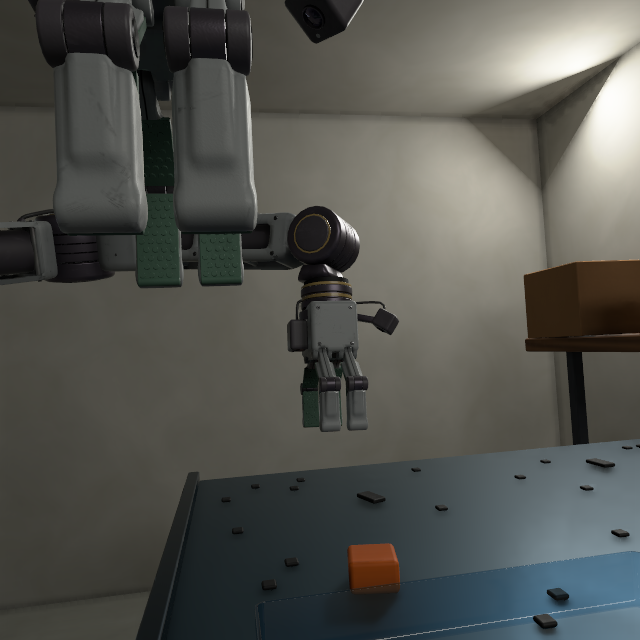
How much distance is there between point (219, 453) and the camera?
2.61m

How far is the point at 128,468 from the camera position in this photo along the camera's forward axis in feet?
8.32

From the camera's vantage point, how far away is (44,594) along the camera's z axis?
8.014 ft

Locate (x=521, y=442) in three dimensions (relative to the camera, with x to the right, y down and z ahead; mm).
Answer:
(1103, 670, 2893)

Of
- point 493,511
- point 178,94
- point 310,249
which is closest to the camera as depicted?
point 178,94

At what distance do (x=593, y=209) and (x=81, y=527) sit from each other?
9.493 feet

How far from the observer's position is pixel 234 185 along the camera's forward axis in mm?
142

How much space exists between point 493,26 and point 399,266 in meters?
1.17

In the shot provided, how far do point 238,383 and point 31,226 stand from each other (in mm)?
1986

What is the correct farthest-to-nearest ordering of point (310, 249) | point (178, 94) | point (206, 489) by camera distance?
point (206, 489)
point (310, 249)
point (178, 94)

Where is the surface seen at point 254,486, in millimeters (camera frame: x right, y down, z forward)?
(-134, 341, 1082)

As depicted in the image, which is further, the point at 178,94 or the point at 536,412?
the point at 536,412

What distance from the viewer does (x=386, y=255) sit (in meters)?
2.82

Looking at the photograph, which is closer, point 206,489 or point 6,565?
point 206,489

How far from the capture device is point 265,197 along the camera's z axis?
2.73 m

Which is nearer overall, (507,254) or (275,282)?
(275,282)

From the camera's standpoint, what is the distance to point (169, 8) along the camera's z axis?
13.4 cm

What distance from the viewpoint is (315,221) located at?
62.9 centimetres

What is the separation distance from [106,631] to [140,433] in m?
0.83

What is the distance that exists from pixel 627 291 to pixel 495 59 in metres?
1.17

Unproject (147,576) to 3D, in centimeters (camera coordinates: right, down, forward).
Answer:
(-82.4, 122.5, 252.4)

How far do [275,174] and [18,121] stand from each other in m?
1.25

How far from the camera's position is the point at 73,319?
2.53 metres
